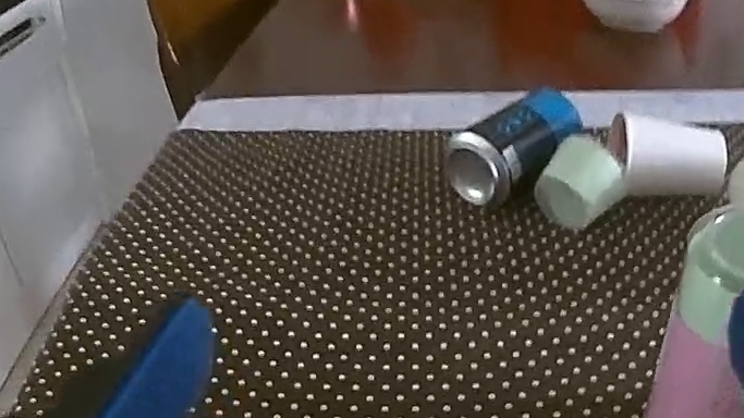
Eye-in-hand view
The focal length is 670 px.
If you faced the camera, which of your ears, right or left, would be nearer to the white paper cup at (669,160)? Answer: left
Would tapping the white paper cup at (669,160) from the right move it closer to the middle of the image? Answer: yes
